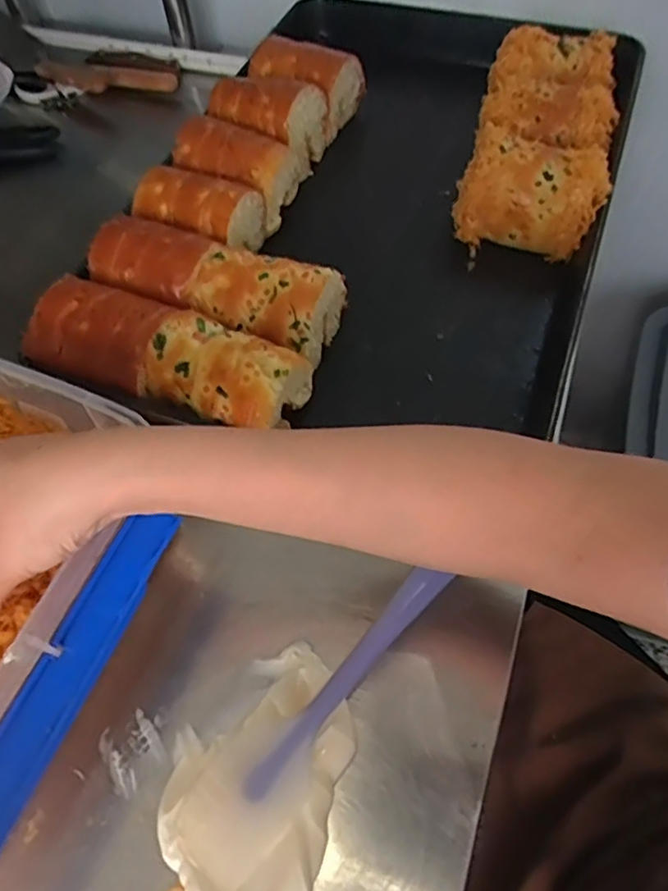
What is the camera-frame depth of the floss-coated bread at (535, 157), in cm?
58.2
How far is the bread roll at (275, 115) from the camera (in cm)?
61.5
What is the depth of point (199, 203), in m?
0.51
